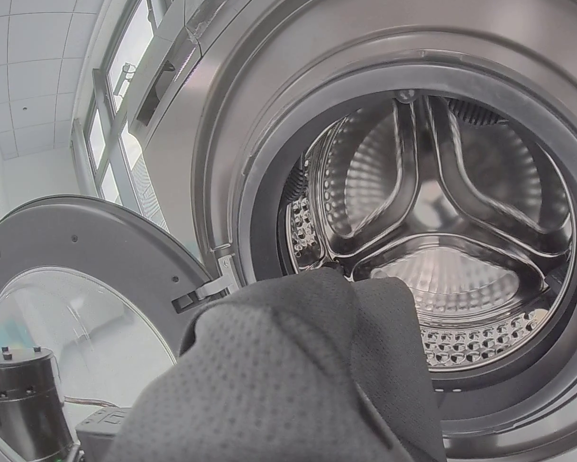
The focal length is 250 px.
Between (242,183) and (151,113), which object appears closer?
(242,183)

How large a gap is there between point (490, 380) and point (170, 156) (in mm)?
440

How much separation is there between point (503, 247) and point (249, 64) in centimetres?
45.3

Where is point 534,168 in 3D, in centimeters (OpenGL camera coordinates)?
(39.1, 10.4, -27.3)

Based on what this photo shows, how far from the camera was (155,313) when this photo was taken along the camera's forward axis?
0.254 meters

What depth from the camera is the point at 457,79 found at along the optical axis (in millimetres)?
100

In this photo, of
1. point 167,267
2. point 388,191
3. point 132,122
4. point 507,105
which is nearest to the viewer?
point 507,105

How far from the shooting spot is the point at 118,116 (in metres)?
2.091

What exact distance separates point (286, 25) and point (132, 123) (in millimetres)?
284

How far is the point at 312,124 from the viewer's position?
168 mm

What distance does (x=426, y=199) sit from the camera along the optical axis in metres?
0.378

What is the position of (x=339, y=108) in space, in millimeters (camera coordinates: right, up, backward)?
(33, 81, -151)

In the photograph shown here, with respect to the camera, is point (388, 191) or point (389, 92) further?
point (388, 191)

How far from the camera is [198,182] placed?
0.898 ft

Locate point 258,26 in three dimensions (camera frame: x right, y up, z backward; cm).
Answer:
(-2.7, 16.1, -16.0)

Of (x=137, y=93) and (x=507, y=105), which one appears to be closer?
(x=507, y=105)

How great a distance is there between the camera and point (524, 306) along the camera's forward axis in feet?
0.982

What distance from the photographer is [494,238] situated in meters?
0.329

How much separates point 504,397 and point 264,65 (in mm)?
344

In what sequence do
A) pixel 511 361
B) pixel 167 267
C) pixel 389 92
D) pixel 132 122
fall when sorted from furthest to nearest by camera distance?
pixel 132 122
pixel 167 267
pixel 511 361
pixel 389 92

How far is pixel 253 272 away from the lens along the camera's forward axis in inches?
10.15

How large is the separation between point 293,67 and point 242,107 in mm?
61

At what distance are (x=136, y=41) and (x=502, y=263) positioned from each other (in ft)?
8.639
